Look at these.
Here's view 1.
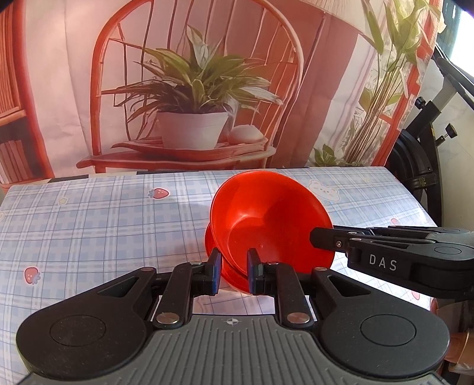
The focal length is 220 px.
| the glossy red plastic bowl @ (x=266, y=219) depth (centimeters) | 22.2 |
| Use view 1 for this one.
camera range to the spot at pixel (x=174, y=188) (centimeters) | 34.0 |
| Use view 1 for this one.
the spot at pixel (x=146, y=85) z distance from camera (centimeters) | 33.1 |
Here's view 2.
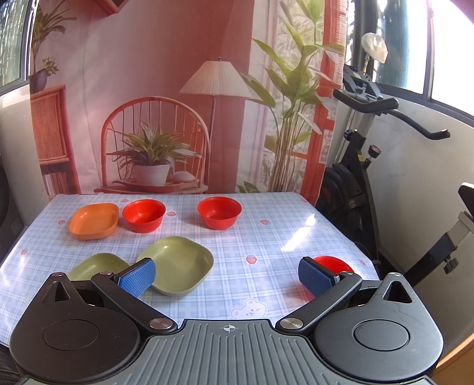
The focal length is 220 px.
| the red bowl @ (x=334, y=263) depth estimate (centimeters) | 44.1 |
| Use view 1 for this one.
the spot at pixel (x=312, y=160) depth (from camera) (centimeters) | 60.6 |
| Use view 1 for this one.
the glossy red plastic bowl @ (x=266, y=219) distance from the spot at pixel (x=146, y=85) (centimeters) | 30.7 |
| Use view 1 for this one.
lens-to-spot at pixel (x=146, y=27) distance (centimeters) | 25.1 |
